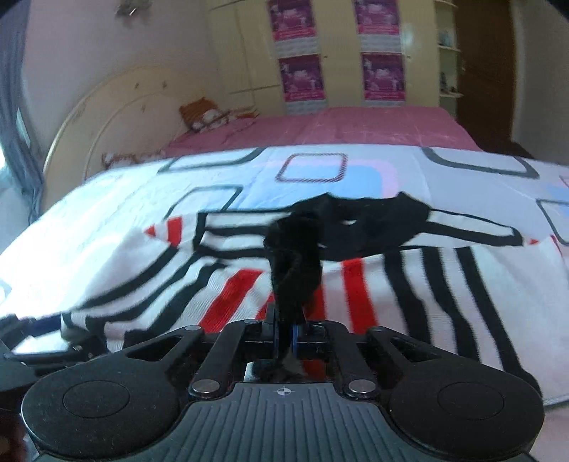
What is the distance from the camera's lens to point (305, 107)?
7.599 feet

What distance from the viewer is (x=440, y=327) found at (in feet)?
0.526

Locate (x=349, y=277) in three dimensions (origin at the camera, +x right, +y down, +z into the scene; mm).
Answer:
(53, 27, 213)

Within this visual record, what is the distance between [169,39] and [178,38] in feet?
0.383

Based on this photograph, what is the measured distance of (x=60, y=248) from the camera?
368 mm

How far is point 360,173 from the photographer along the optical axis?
0.383 meters

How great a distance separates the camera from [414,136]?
3.675 feet

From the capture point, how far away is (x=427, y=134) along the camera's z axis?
3.677ft

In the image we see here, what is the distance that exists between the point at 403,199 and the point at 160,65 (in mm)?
2004

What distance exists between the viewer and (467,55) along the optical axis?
1.782 meters

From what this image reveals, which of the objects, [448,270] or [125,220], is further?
[125,220]

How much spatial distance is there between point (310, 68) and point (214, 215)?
2.362m

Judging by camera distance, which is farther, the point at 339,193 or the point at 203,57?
the point at 203,57

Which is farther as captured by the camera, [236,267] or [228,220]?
[228,220]

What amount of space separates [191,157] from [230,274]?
0.458m

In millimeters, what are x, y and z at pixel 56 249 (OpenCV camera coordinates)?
(-438, 8, 368)

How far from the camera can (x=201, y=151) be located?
1.483 meters

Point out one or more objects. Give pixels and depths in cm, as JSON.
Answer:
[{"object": "striped sweater", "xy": [408, 283], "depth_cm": 19.9}, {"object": "patterned bedsheet", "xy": [106, 198], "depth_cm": 50.2}]
